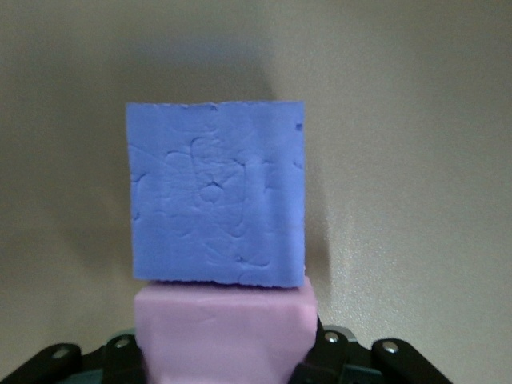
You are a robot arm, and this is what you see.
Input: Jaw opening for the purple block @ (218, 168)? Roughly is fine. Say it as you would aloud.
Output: two inches
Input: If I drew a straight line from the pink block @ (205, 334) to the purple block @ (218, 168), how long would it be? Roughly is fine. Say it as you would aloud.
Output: two inches
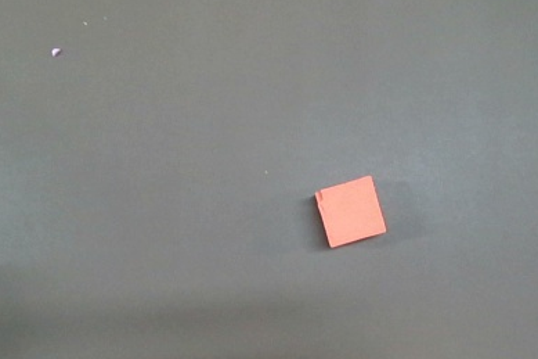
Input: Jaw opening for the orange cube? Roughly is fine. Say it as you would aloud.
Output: two inches
